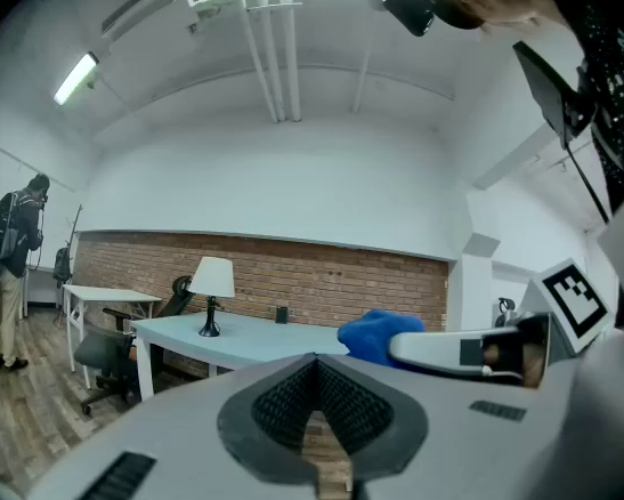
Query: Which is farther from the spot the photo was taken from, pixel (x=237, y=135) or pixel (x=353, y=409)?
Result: Pixel (x=237, y=135)
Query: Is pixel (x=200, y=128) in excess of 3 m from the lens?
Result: Nope
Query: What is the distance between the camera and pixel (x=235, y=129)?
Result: Around 1.69 m
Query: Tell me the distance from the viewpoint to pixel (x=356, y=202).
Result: Around 1.43 m
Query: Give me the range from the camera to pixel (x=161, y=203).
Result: Around 1.48 m
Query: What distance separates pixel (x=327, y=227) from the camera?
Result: Around 1.37 m
